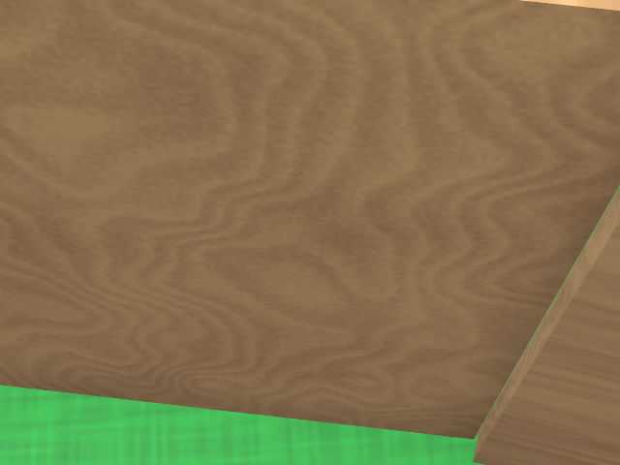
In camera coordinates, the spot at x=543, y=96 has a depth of 25 centimetres.
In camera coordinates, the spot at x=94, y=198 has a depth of 32 centimetres.
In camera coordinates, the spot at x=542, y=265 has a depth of 33 centimetres.
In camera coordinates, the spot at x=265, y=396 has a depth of 47 centimetres.
